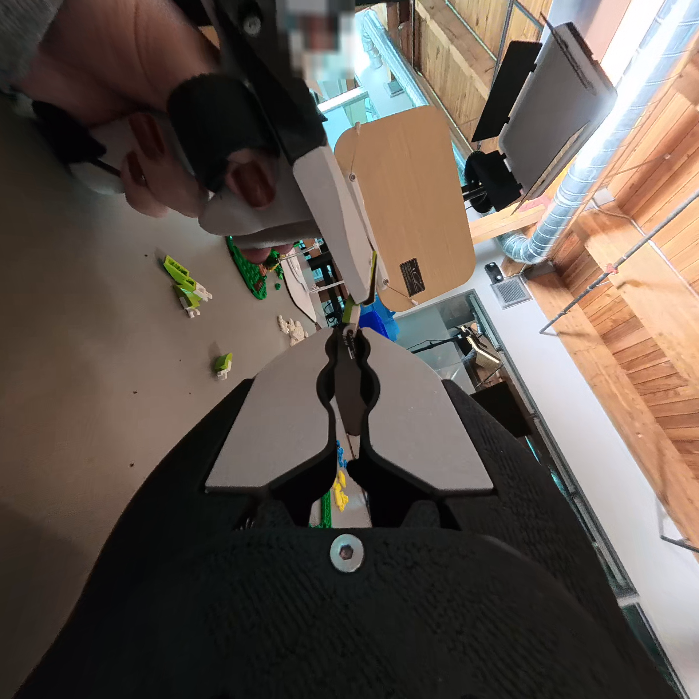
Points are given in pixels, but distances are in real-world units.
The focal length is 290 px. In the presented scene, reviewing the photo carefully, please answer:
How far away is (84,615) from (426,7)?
658.7 centimetres

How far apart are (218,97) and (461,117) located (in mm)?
6106

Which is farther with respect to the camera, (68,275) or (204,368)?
(204,368)

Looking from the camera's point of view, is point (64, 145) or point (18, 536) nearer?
point (18, 536)

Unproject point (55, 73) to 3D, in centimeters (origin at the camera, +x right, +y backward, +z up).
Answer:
(-10.4, -10.3, 9.7)

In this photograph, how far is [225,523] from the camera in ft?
0.189

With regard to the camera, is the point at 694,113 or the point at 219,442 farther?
the point at 694,113

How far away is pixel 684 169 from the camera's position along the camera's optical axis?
2206mm

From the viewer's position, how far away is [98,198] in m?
0.148

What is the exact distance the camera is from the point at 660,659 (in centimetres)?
283.1

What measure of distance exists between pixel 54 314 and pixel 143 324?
41 mm

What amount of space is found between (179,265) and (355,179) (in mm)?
414

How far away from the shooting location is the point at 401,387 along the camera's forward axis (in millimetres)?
92

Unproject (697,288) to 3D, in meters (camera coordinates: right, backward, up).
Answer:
(2.830, -2.386, 0.493)

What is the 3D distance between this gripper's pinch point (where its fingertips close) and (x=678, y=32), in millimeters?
2480

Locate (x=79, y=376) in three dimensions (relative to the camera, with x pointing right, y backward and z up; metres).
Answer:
(-0.100, -0.108, -0.010)

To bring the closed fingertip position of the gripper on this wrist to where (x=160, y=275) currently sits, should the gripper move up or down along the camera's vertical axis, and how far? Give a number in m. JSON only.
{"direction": "up", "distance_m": 0.037}

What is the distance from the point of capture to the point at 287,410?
0.275 ft

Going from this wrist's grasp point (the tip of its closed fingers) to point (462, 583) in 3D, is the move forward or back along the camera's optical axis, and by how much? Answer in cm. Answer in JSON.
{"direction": "back", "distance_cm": 9.8}

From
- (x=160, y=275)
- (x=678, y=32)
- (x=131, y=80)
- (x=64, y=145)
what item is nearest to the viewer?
(x=131, y=80)

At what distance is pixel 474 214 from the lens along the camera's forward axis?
4052 mm

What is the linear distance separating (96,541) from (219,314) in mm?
163

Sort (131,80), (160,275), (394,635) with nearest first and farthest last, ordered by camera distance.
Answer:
(394,635) < (131,80) < (160,275)

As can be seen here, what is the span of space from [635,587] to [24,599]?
15.301 ft

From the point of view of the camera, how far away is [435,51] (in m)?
4.737

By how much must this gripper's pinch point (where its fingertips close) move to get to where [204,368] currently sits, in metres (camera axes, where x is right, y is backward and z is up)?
(-0.091, -0.041, -0.020)

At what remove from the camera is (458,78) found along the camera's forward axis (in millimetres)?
4385
